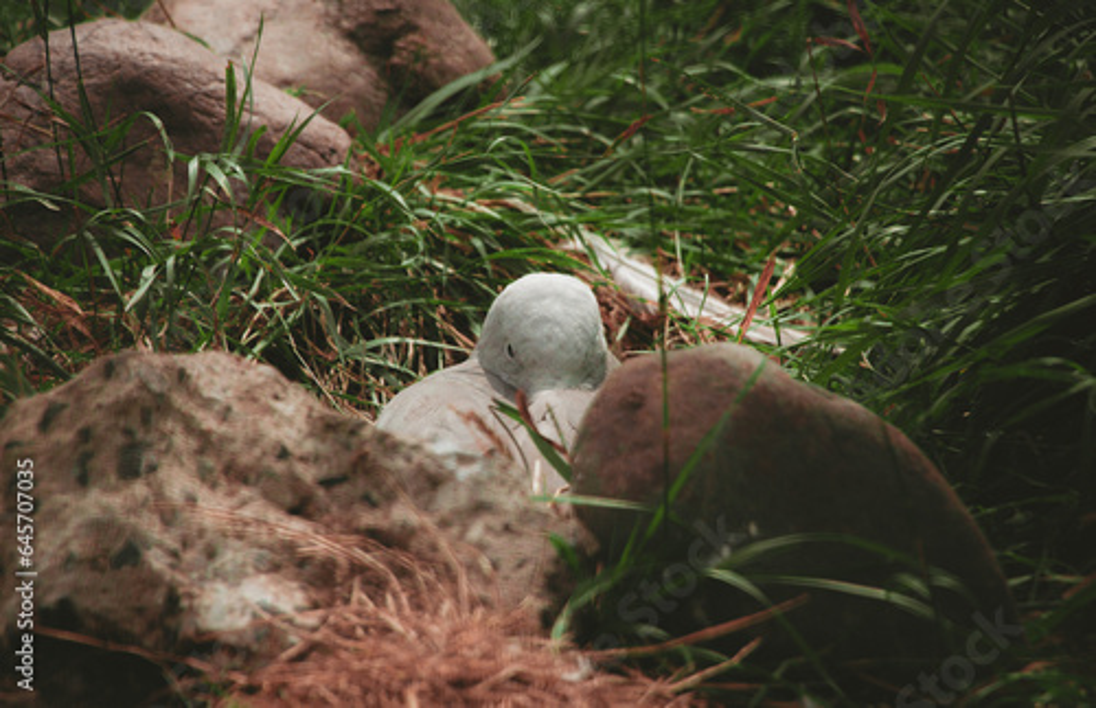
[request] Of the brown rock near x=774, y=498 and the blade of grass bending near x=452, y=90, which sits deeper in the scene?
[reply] blade of grass bending
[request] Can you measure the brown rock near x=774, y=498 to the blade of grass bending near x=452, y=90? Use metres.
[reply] 0.764
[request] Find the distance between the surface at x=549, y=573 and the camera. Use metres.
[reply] 0.686
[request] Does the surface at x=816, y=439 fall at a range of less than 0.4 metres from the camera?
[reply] no
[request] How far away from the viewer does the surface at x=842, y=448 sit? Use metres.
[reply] 0.680
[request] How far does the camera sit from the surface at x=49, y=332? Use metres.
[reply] 0.939
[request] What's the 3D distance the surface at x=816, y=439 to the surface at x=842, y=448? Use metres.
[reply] 0.013
